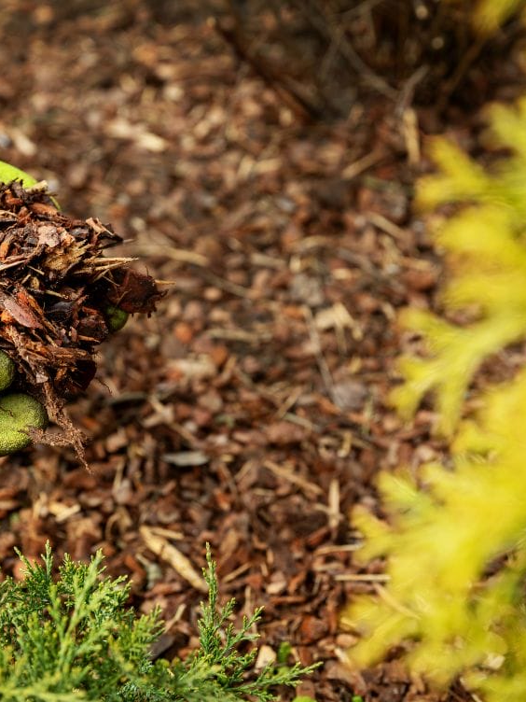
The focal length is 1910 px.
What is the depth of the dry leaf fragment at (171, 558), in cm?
95.6
